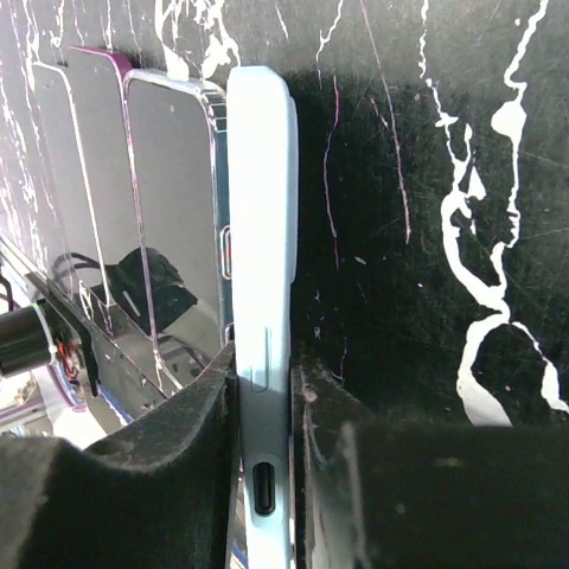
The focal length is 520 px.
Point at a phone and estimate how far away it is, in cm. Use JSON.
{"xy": [261, 103], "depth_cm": 9.5}
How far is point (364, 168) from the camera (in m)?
0.137
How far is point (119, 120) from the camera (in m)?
0.229
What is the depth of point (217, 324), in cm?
20.9
